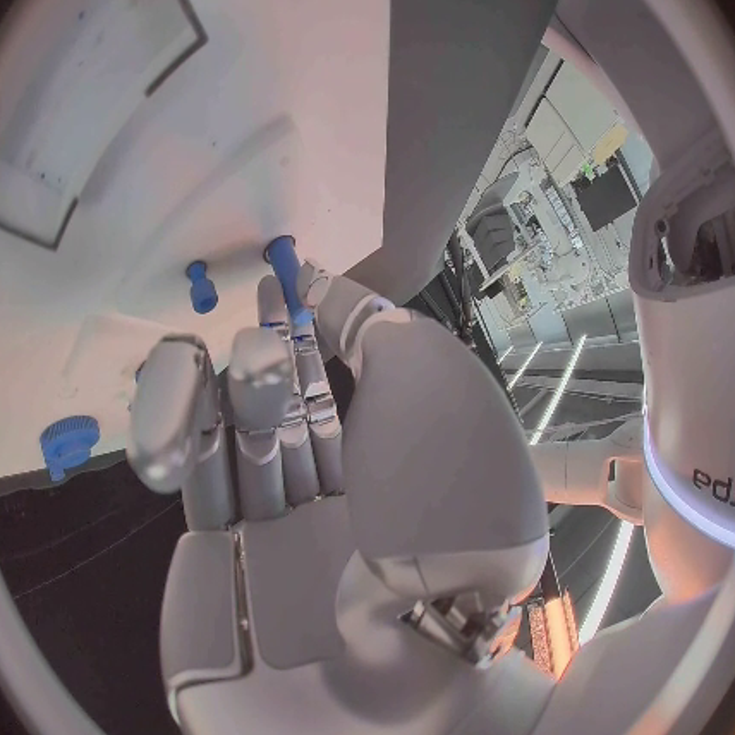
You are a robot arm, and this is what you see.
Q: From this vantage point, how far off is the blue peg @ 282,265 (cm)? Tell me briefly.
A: Depth: 12.3 centimetres.
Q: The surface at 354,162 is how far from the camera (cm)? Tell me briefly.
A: I'd estimate 11.8 centimetres.
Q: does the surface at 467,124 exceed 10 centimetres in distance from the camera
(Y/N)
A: Y
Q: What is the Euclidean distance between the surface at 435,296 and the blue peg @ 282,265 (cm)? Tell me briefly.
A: That's roughly 65.1 centimetres.
